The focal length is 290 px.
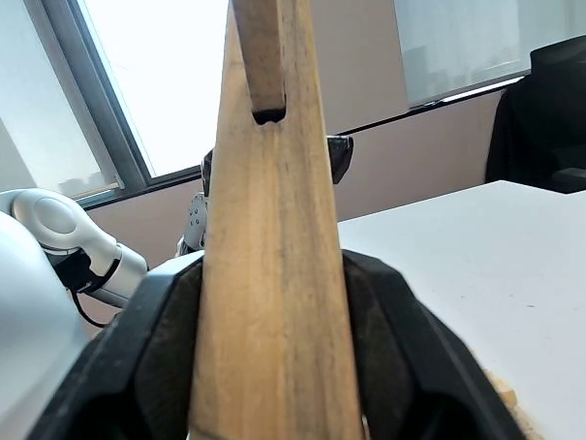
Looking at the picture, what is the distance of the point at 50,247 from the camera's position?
31.3cm

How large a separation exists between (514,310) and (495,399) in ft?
1.409

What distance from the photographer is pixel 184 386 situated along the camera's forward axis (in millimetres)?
68

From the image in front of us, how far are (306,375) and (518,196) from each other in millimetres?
834

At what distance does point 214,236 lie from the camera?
0.088 metres

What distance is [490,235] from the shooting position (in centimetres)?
58.1

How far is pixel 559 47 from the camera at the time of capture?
1143mm

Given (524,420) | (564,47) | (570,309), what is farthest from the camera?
(564,47)

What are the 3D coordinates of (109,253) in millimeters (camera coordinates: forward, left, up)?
(360, 228, -42)

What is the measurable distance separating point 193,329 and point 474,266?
1.774 ft

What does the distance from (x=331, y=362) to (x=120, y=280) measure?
0.377 meters

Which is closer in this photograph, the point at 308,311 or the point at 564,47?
the point at 308,311

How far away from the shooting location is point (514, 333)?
0.348m

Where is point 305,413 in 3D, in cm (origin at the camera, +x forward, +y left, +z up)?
(6.3, -0.3, -4.3)

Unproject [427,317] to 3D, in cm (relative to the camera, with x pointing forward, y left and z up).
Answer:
(6.0, -2.8, -2.0)

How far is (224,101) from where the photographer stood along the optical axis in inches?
4.36

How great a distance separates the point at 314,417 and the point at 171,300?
4.1 cm

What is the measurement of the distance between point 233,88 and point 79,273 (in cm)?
34.1

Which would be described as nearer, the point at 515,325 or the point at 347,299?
the point at 347,299

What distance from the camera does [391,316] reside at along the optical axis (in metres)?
0.060

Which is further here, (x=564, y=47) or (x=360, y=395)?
(x=564, y=47)

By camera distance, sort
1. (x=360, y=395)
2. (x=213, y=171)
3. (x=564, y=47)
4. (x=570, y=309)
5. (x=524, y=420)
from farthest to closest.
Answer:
(x=564, y=47), (x=570, y=309), (x=524, y=420), (x=213, y=171), (x=360, y=395)

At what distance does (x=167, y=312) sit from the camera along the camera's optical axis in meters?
0.063
